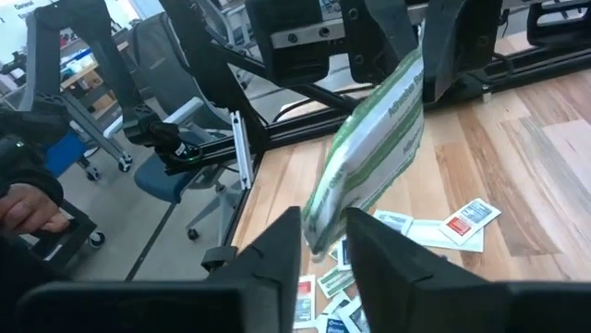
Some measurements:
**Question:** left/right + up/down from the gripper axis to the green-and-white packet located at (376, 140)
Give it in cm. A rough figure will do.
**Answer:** Move 2 cm right and 3 cm up.

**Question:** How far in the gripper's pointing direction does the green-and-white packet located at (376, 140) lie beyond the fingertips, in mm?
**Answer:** That'd be 7 mm.

